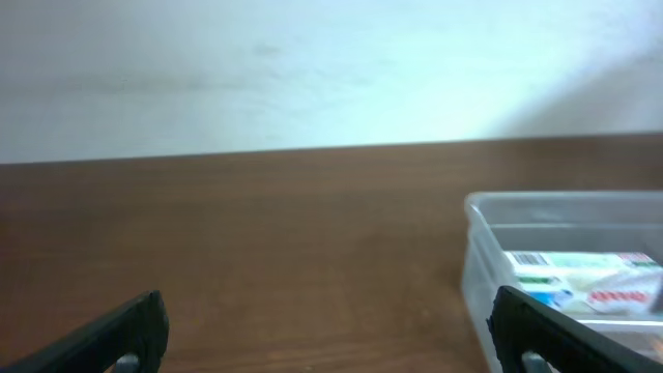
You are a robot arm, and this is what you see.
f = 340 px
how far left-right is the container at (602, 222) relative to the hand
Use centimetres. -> 23 to the right
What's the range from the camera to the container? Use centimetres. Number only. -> 29
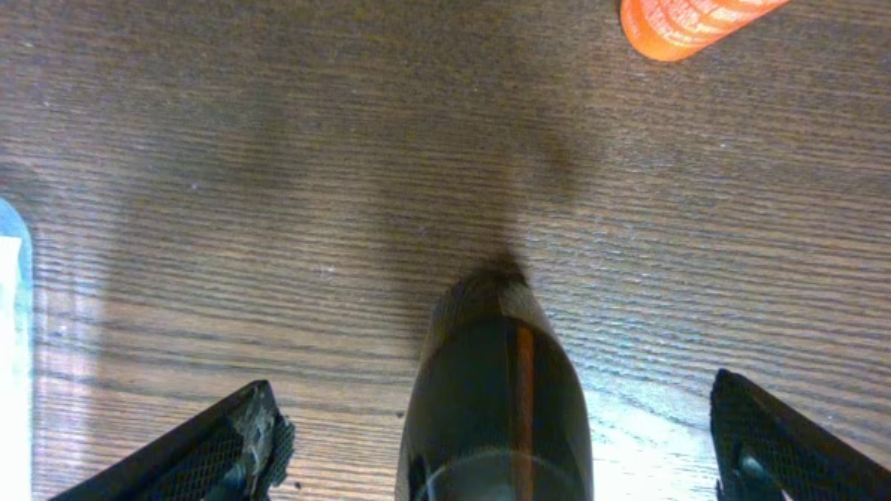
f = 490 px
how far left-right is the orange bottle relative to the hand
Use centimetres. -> 5 to the right
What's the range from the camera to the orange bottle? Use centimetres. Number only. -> 10
